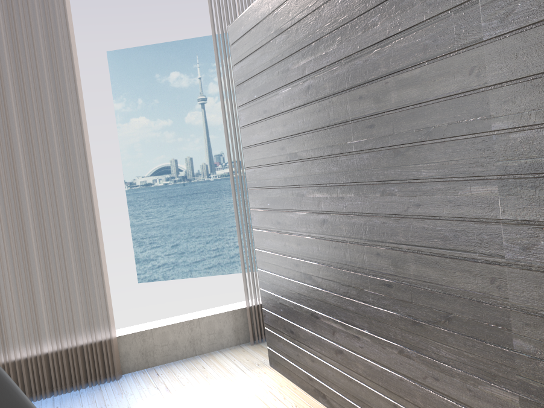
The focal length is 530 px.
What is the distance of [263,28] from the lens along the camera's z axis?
2.81 m

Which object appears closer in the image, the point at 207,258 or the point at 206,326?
the point at 206,326

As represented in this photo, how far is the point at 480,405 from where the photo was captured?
171cm

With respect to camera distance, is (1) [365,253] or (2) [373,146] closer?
(2) [373,146]

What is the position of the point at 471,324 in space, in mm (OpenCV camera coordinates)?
(631, 380, 1694)

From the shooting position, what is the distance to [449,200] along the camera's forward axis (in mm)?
1711

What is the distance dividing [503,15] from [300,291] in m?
1.77

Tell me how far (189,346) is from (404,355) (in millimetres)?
2061

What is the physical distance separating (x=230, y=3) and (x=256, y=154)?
1.30 metres

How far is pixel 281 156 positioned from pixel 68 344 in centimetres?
183

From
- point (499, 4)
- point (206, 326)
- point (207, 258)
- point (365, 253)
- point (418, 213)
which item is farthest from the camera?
point (207, 258)

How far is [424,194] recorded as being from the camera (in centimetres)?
182

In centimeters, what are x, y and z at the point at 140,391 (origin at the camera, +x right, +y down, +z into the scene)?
(-80, 114, 325)

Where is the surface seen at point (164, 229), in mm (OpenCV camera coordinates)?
(-6784, 1614, 33692)

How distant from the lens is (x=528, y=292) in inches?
58.0

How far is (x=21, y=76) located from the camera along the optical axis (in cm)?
326

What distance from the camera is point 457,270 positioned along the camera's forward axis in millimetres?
1720

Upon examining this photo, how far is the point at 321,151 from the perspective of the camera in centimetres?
242

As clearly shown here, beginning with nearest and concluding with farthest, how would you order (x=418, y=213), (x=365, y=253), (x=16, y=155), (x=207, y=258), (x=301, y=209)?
(x=418, y=213) < (x=365, y=253) < (x=301, y=209) < (x=16, y=155) < (x=207, y=258)

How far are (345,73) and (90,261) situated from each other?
2.12 meters

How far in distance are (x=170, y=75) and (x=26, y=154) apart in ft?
102

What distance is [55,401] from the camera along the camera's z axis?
10.7 feet

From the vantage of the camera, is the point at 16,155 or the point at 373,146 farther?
the point at 16,155
